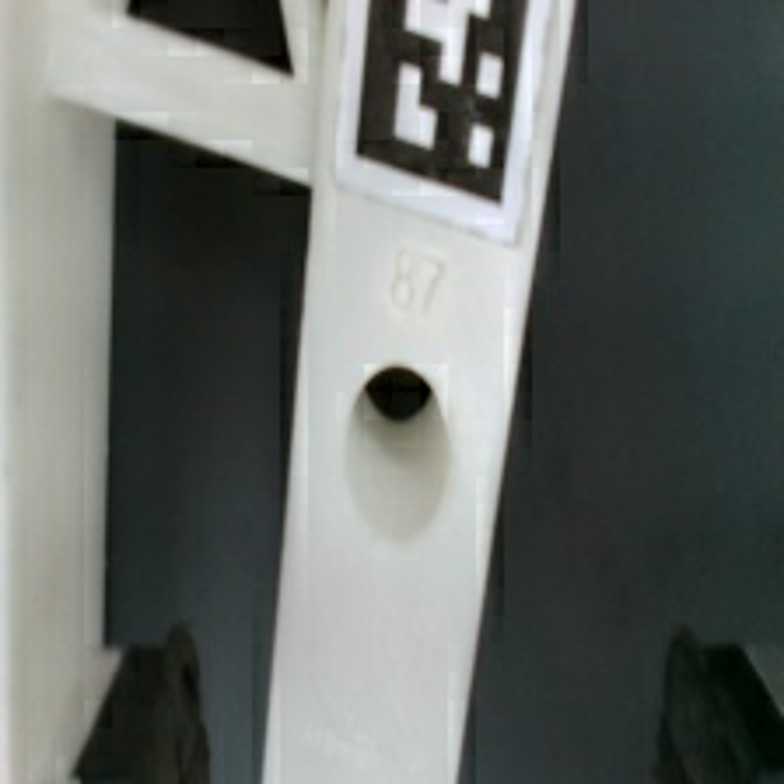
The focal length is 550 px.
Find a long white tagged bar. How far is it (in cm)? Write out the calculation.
Location: (435, 120)
Endpoints: (299, 379), (508, 400)
Size in the image = sqrt((508 - 299)**2 + (400 - 379)**2) = 210 px
Real size ~ 3.1 cm
Distance = focal length * real size / size in the image = 550 * 3.1 / 210 = 8.1 cm
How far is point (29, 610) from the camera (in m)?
0.088
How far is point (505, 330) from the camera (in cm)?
7.9
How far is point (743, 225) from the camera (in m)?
0.105
